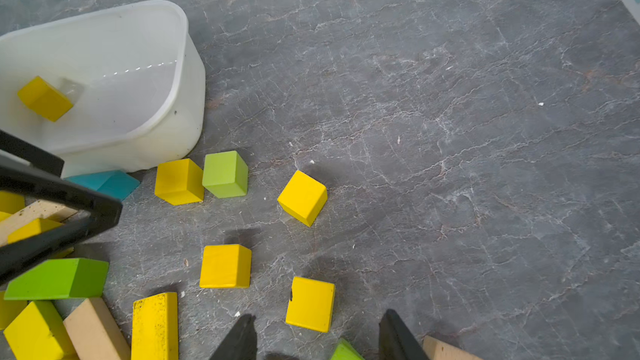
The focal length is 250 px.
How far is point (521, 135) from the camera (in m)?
0.238
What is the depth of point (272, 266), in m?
0.223
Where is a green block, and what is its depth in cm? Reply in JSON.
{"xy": [225, 167], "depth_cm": 22.9}
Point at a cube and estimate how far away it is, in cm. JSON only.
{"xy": [225, 261], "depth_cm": 19.9}
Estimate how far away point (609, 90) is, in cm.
24.4
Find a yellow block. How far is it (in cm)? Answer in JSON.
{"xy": [155, 342], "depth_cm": 19.7}
